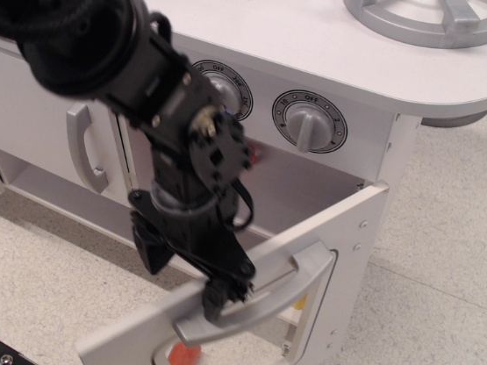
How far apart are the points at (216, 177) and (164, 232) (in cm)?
7.3
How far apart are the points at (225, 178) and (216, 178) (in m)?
0.009
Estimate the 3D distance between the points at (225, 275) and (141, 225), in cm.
6.9
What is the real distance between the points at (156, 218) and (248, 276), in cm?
7.2
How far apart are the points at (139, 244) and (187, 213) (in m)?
0.087
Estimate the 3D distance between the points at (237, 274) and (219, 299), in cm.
2.5
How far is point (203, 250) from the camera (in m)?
0.329
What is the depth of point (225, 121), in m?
0.255
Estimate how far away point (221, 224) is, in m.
0.339
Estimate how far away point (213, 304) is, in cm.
34.2
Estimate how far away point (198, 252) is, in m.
0.328
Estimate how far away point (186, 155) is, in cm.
27.6
